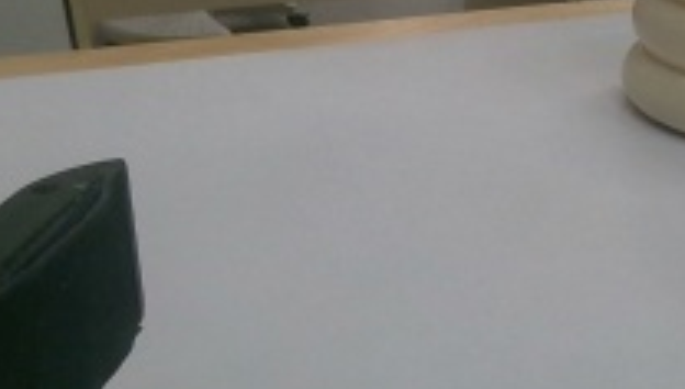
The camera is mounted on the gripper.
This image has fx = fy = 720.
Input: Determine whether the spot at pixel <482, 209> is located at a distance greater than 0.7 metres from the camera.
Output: No
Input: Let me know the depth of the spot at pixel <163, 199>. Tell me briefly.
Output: Around 0.302 metres.
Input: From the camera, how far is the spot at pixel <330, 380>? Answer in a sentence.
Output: The camera is 0.216 metres from the spot at pixel <330, 380>.
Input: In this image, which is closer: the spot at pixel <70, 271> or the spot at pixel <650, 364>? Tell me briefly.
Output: Should be the spot at pixel <70, 271>.
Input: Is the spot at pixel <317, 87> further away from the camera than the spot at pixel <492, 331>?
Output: Yes
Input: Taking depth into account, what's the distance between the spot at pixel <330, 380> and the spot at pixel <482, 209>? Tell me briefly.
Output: Around 0.109 metres.
